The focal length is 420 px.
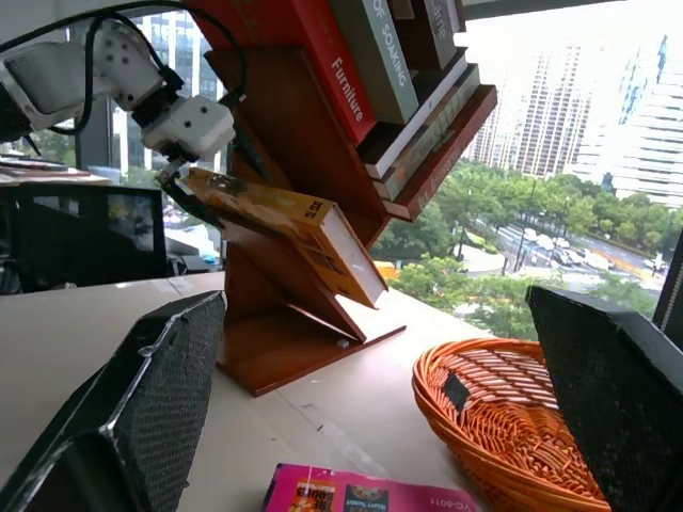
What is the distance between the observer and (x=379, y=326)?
613 millimetres

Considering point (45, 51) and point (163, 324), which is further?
point (45, 51)

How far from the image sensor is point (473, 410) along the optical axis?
390mm

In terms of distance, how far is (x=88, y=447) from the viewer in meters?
0.057

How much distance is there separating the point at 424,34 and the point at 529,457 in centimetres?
39.1

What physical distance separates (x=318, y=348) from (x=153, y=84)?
34.4cm

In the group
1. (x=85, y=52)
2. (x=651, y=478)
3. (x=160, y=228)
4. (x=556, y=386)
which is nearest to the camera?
(x=651, y=478)

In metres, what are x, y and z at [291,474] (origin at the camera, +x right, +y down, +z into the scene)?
(-0.032, 0.158, 0.303)

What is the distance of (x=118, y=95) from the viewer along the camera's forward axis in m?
0.383

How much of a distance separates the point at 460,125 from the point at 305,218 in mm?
210

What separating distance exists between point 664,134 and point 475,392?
0.754 meters

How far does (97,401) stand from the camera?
6.1cm

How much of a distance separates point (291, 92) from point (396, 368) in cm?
33.9

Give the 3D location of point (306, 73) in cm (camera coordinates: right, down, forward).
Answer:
(-2.5, -16.3, 37.1)

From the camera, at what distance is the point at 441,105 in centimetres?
44.3

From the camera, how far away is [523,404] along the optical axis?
40.1cm

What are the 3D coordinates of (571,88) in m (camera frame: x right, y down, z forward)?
(0.520, -0.372, 0.916)

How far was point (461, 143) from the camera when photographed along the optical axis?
456 millimetres

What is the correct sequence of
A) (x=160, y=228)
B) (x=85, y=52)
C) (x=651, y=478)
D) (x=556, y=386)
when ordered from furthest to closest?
(x=160, y=228), (x=85, y=52), (x=556, y=386), (x=651, y=478)

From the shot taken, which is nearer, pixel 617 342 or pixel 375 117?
pixel 617 342

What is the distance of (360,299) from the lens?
0.478m

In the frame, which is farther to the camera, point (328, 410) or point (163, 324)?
point (328, 410)
